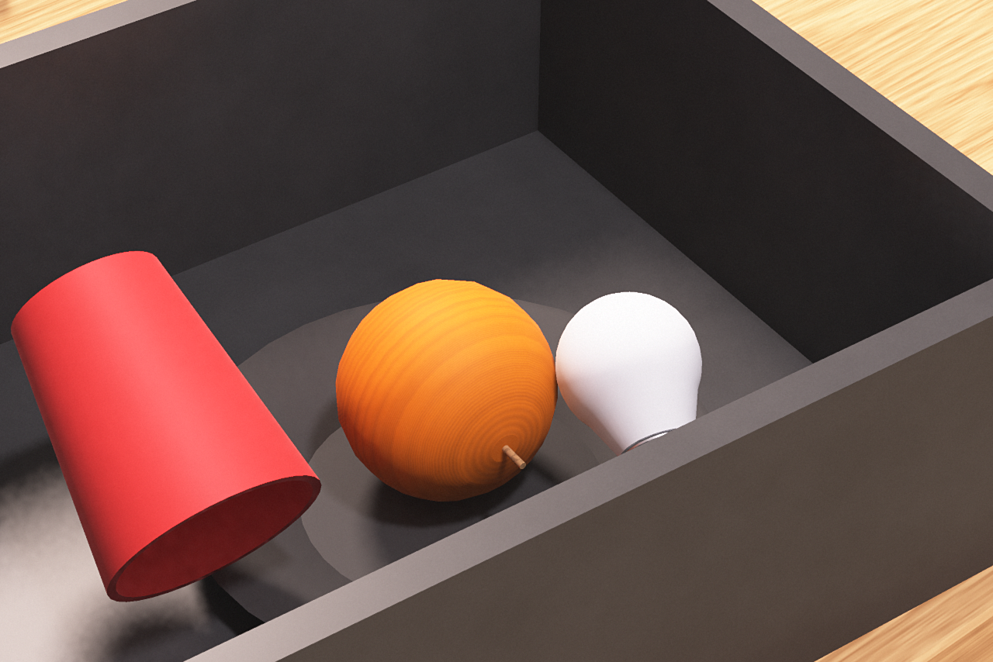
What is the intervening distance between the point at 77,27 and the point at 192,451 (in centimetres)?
19.5

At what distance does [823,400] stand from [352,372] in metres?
0.171

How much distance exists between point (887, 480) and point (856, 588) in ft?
0.147

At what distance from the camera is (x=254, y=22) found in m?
0.940

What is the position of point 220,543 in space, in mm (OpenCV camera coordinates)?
(-90, 69, 844)

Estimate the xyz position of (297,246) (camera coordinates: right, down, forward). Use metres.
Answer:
(-0.077, -0.032, 1.000)

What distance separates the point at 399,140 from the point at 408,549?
20.9 cm

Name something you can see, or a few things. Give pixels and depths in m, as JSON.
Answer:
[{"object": "cup", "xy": [154, 429], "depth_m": 0.787}]

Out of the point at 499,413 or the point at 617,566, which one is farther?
the point at 499,413

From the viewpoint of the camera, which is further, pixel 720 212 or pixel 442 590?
pixel 720 212

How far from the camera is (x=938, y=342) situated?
78.0 centimetres

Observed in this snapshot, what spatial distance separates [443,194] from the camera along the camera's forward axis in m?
1.027

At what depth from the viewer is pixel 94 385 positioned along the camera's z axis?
2.611 ft

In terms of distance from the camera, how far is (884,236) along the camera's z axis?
34.81 inches

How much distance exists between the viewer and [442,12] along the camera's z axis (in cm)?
99.2

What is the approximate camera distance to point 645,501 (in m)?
0.737

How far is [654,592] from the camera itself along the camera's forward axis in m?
0.766

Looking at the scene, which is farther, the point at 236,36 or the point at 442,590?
the point at 236,36
